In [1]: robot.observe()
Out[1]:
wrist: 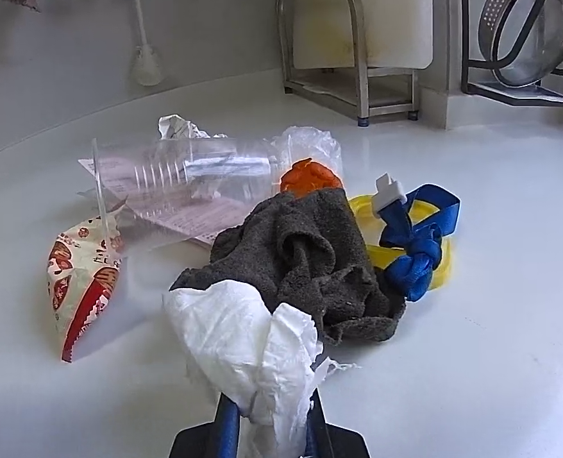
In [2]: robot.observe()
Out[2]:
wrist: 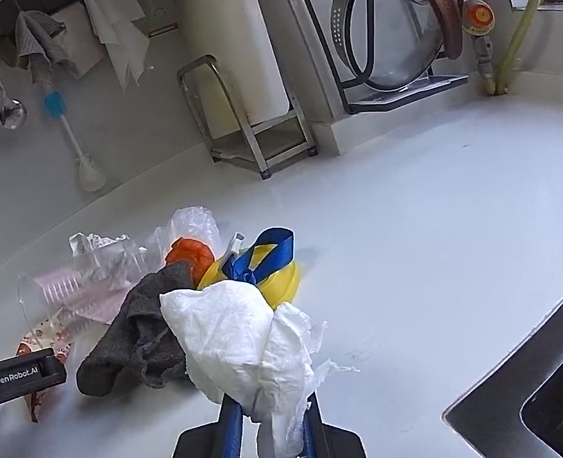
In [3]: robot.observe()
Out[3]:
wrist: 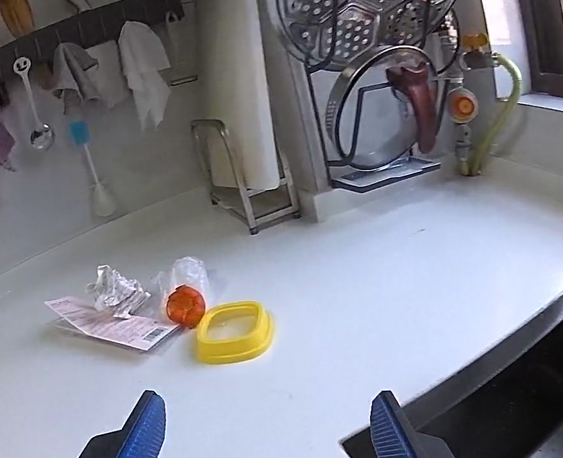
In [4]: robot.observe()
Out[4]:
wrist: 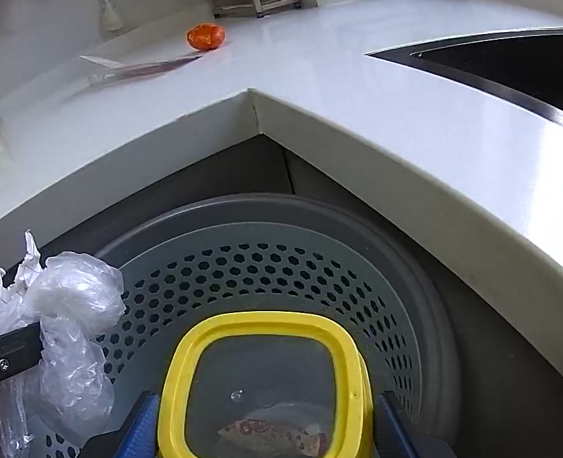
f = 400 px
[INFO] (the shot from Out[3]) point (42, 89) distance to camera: 576 mm
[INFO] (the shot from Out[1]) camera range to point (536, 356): 150 mm
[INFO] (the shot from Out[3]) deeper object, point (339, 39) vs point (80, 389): Point (339, 39)
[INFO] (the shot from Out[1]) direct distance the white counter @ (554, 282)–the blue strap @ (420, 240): 100 mm
